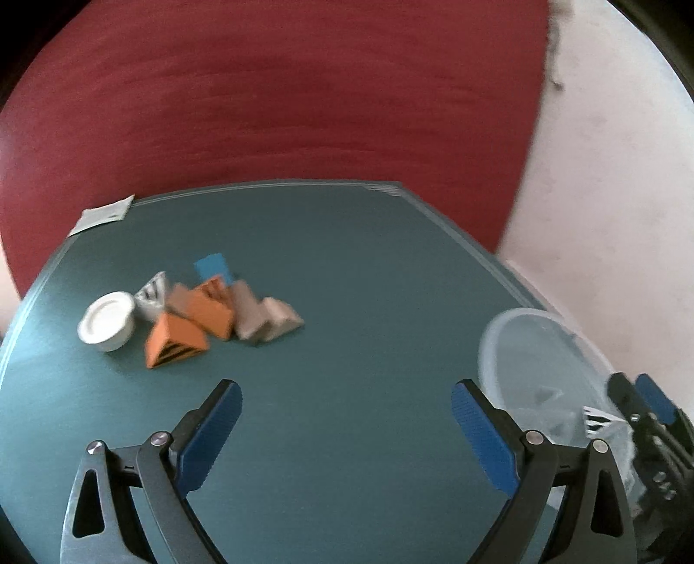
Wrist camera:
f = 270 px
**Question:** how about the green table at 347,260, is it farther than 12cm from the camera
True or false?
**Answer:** True.

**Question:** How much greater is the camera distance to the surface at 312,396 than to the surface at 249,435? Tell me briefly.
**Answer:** Looks like 2.9cm.

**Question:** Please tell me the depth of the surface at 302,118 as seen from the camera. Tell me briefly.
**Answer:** Maybe 42.2cm.

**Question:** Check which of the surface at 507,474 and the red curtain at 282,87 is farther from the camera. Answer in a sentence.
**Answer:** The red curtain at 282,87 is deeper.

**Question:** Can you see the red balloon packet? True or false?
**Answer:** False.

